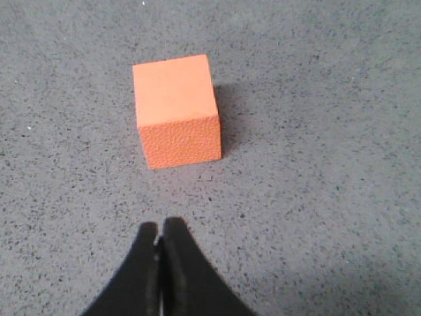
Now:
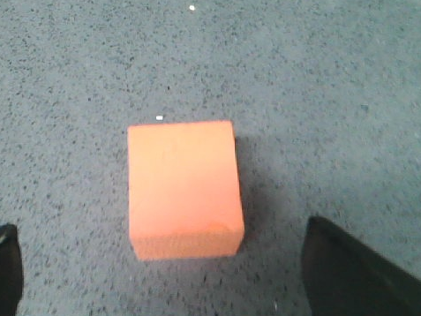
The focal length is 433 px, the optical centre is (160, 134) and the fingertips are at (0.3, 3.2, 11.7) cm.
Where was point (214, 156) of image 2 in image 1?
[194, 75]
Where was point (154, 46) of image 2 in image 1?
[153, 34]
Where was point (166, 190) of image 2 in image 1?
[161, 98]
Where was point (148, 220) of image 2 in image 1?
[150, 116]
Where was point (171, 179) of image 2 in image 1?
[164, 91]
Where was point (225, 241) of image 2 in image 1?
[207, 132]
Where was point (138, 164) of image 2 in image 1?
[140, 86]
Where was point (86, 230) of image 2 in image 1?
[108, 156]
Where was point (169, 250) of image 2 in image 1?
[170, 151]
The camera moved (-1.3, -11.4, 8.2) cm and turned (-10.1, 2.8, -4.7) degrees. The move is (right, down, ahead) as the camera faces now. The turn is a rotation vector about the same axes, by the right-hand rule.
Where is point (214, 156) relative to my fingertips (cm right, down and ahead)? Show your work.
In image 1: (194, 75)
Lens distortion: small
Without the rotation = (194, 75) rotated by (10.1, -2.8, 4.7) degrees = (182, -3)
Disparity in y = -3 - 156 = -159 px
Pixels from centre = -3 - 134 = -137 px
Depth = (focal length * move down - pixels from centre * move ahead) / disparity = (433 * (-11.4) - (-137) * 8.2) / (-159) = (-4936.2 - (-1123.4)) / (-159) = -3812.8 / (-159) = 24.0 cm
Right of the camera = (x - centre x) * depth / focal length = (214 - 160) * 24.0 / 433 = 3.0 cm
Down from the camera = (y - centre y) * depth / focal length = (156 - 134) * 24.0 / 433 = 1.2 cm
Offset = (right, down, depth) - fingertips = (3.0, 1.2, 24.0) - (0.3, 3.2, 11.7) = (2.7, -2.0, 12.3) cm
Would closing now pinch that exact spot? no
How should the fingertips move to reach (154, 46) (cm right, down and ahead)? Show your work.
In image 1: (153, 34)
Lens distortion: small
Without the rotation = (153, 34) rotated by (10.1, -2.8, 4.7) degrees = (143, -52)
Disparity in y = -52 - 46 = -98 px
Pixels from centre = -52 - 134 = -186 px
Depth = (focal length * move down - pixels from centre * move ahead) / disparity = (433 * (-11.4) - (-186) * 8.2) / (-98) = (-4936.2 - (-1525.2)) / (-98) = -3411 / (-98) = 34.8 cm
Right of the camera = (x - centre x) * depth / focal length = (154 - 160) * 34.8 / 433 = -0.5 cm
Down from the camera = (y - centre y) * depth / focal length = (46 - 134) * 34.8 / 433 = -7.1 cm
Offset = (right, down, depth) - fingertips = (-0.5, -7.1, 34.8) - (0.3, 3.2, 11.7) = (-0.8, -10.3, 23.1) cm
Would closing now pinch that exact spot? no
